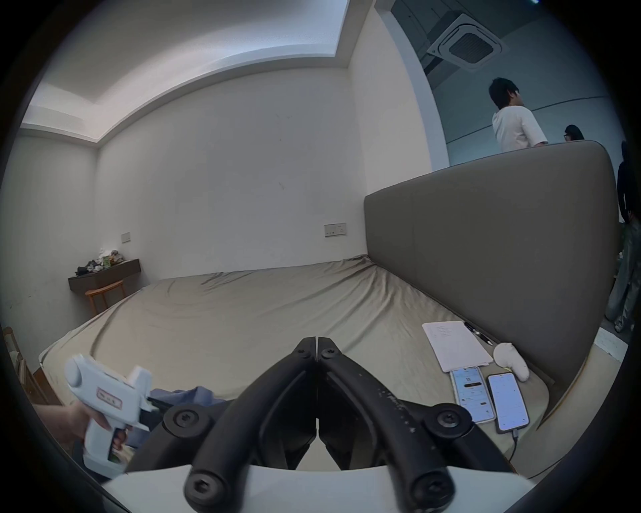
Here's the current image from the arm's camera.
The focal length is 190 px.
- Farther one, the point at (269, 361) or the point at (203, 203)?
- the point at (203, 203)
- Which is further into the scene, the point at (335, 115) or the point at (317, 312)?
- the point at (335, 115)
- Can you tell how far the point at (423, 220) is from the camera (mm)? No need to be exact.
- 672 millimeters
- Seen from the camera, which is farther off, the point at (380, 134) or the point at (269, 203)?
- the point at (269, 203)
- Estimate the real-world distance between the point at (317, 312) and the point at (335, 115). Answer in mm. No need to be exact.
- 1530 millimeters
